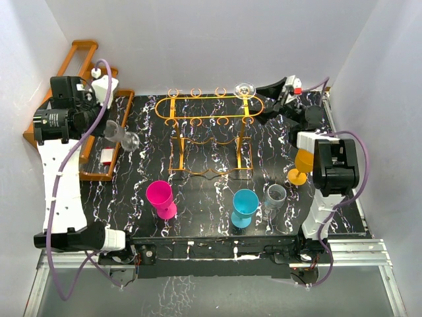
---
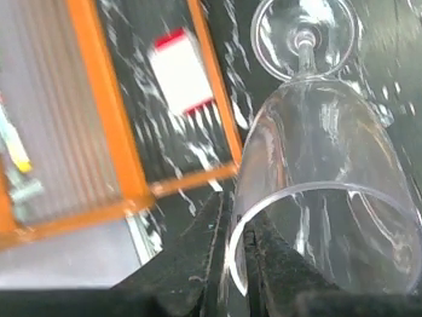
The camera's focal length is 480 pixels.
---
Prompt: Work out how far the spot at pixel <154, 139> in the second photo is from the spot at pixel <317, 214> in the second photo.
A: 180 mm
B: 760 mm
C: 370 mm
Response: C

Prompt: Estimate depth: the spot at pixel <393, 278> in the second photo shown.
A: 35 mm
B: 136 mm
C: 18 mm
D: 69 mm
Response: B

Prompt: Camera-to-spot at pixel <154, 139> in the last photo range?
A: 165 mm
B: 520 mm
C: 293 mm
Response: B

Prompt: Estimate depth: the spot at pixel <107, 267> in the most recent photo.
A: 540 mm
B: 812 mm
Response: A

